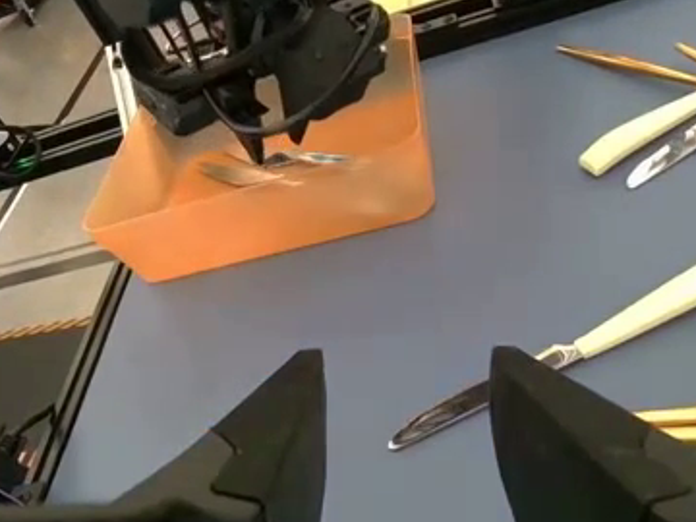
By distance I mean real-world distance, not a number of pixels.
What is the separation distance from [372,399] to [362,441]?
0.085 feet

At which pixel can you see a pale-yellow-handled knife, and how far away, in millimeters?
[633,327], 309 millimeters

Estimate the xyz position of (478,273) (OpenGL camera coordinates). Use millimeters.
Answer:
(79, -8, -380)

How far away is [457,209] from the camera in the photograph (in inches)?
16.79

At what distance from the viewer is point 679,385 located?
0.288m

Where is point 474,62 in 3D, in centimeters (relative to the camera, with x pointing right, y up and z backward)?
(11.0, 17.2, -54.8)

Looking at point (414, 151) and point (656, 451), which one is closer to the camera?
point (656, 451)

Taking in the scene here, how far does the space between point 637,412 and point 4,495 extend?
339 mm

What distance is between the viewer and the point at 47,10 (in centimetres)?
422.9

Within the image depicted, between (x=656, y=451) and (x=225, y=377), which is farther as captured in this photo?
(x=225, y=377)

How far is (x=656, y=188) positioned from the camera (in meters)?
0.378

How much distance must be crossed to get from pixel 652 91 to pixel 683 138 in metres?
0.063

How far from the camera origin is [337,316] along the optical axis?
0.396 meters

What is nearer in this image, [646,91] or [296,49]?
[296,49]

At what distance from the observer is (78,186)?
257.3 centimetres

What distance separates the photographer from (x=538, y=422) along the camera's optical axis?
0.080 m

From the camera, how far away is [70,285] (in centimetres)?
203.1

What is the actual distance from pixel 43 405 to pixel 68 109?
9.276ft
